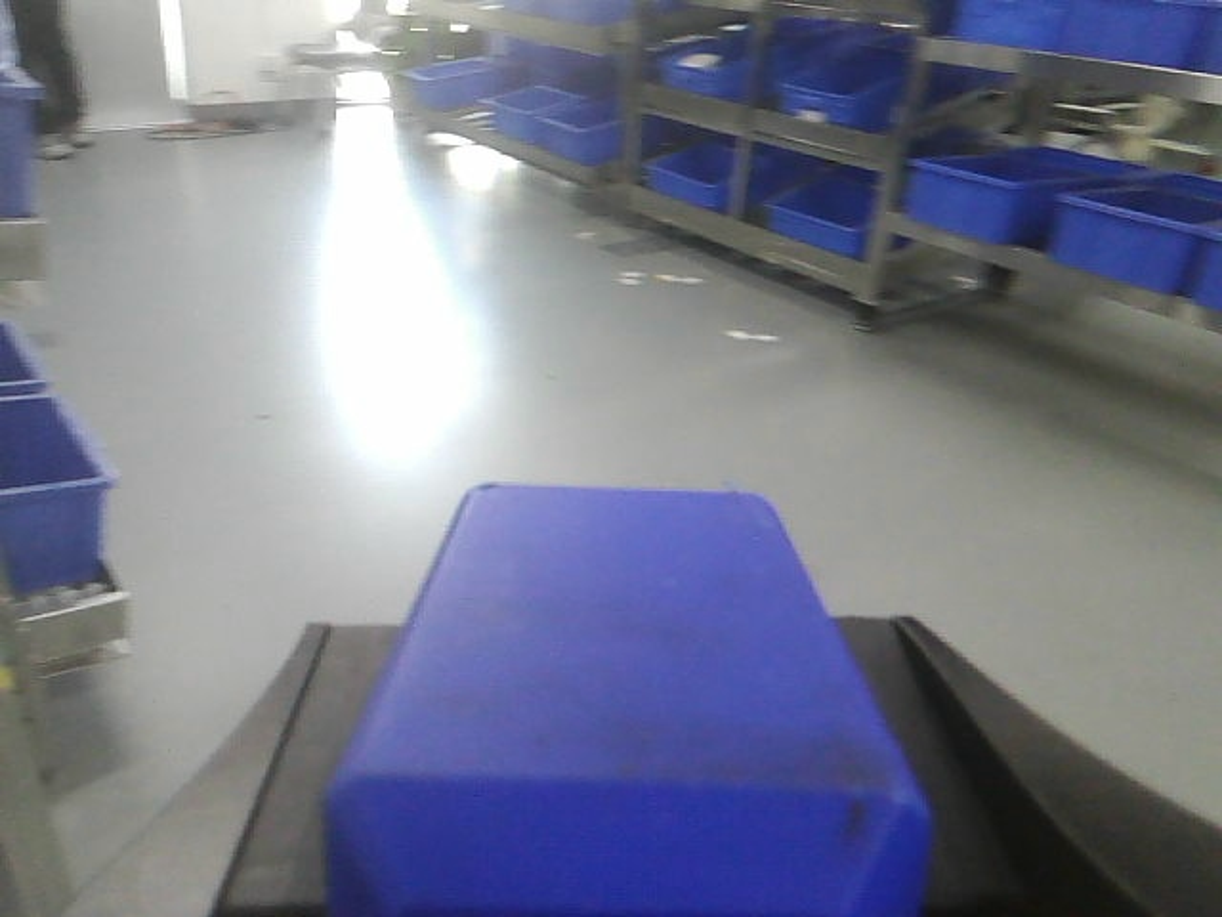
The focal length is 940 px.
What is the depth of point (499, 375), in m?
2.552
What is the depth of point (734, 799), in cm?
6.7
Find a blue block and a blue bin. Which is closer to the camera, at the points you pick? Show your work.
Blue block: at (621, 721), depth ~ 7.4 cm
Blue bin: at (69, 491), depth ~ 138.1 cm
Comparison: 7.4 < 138.1
Closer to the camera: blue block
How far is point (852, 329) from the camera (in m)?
2.958
